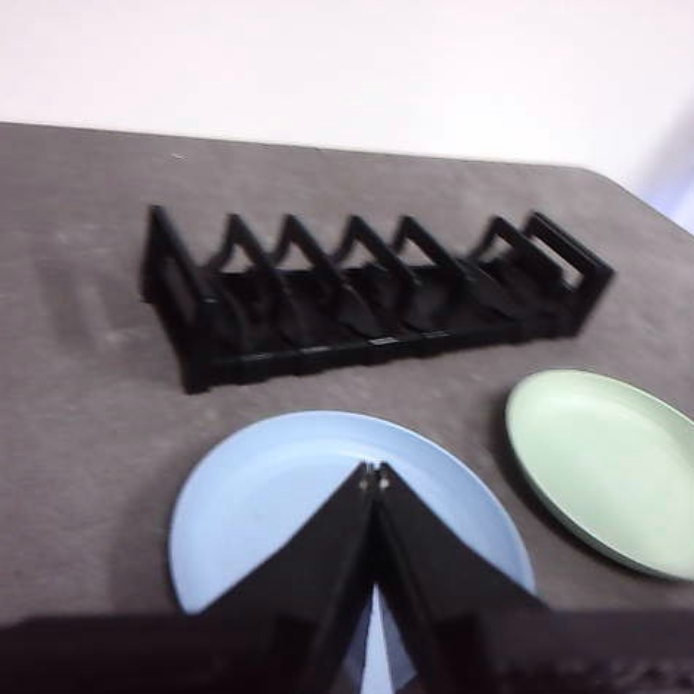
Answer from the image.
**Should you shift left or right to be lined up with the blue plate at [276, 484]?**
Left.

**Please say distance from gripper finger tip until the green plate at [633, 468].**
Approximately 44.3 cm.

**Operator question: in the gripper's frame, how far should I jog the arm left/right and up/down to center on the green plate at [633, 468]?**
Right 20.3 cm and down 19.6 cm.

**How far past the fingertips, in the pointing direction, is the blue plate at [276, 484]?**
Approximately 23.5 cm.

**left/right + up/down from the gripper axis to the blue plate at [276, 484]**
Left 5.9 cm and down 14.6 cm.

